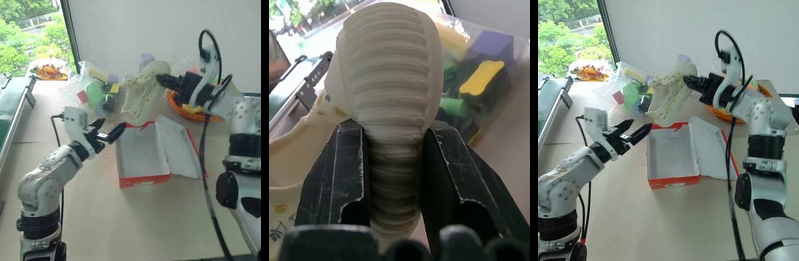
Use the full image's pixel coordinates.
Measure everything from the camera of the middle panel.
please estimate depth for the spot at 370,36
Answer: The estimated depth of the spot at 370,36 from the camera is 8.2 cm.
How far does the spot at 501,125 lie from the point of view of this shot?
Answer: From the viewpoint of this photo, the spot at 501,125 is 39.9 cm away.
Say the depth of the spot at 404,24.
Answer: The spot at 404,24 sits 8.3 cm from the camera.
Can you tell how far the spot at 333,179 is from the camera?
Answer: Seen from the camera, the spot at 333,179 lies at a depth of 6.4 cm.
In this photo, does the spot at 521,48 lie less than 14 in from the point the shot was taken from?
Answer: no
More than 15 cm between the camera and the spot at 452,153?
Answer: no
